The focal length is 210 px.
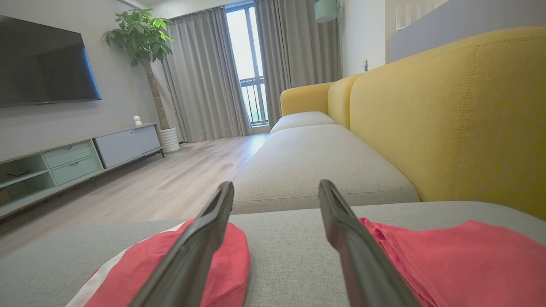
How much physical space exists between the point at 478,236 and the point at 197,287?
1.037ft

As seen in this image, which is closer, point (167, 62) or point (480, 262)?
point (480, 262)

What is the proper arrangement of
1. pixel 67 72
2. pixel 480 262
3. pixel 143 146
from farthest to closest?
pixel 143 146
pixel 67 72
pixel 480 262

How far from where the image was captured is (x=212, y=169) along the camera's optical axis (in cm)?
207.5

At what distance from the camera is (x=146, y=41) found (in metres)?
2.748

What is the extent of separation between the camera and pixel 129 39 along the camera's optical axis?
2646mm

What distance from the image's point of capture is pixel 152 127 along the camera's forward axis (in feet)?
9.001

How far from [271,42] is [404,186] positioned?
3.419 meters

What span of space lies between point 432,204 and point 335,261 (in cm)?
26.9

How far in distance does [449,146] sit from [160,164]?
9.163ft

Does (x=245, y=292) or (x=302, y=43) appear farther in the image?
(x=302, y=43)

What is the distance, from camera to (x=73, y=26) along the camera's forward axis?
2.132 meters

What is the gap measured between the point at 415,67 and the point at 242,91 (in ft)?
11.174

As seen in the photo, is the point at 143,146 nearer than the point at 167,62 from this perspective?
Yes

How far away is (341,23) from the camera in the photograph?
287.7cm

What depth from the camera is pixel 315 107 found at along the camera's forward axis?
8.614 feet

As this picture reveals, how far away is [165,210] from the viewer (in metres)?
1.366

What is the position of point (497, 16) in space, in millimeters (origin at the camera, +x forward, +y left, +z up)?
(610, -708, 486)

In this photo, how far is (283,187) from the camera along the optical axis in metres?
0.609

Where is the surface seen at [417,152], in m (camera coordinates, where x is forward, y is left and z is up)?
(0.582, -0.403, 0.051)

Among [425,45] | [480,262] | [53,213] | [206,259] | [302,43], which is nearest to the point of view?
[206,259]

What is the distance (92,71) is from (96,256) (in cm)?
295.9

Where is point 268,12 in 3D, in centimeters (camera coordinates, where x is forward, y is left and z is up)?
(313.9, 6.7, 239.9)
